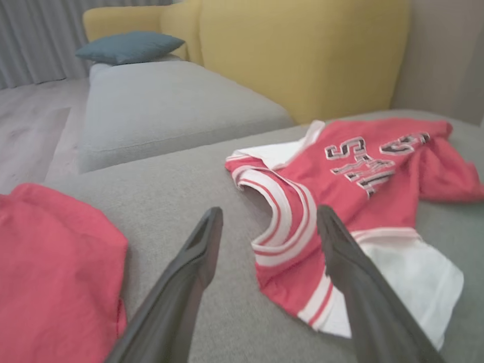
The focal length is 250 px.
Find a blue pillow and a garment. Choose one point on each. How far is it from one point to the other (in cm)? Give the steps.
Blue pillow: at (135, 47), depth ≈ 136.8 cm
Garment: at (363, 167), depth ≈ 29.4 cm
Gap across the image ≈ 118.3 cm
Depth gap = 136.8 - 29.4 = 107.4 cm
Total distance = √(gap across the image² + depth gap²) = √(118.3² + 107.4²) = 159.8 cm
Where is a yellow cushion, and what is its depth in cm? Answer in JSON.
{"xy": [310, 51], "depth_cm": 64.3}
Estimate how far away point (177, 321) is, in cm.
6.2
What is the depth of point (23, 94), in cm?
229.7
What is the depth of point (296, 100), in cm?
75.1
